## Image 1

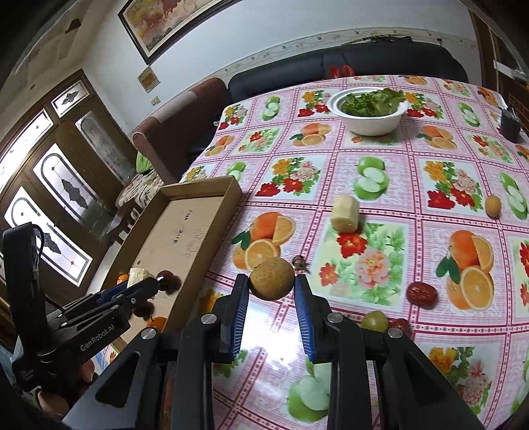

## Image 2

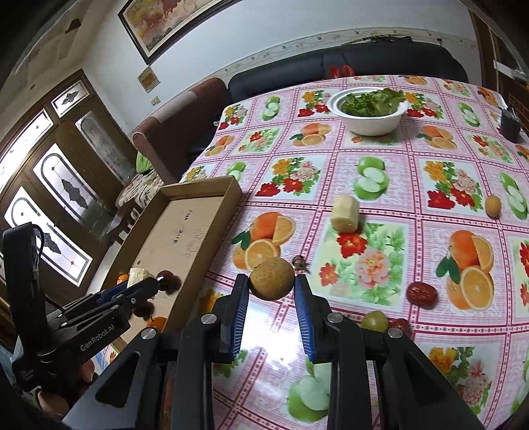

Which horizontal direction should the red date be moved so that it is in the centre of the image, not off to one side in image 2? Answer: left
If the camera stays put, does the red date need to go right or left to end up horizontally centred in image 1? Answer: left
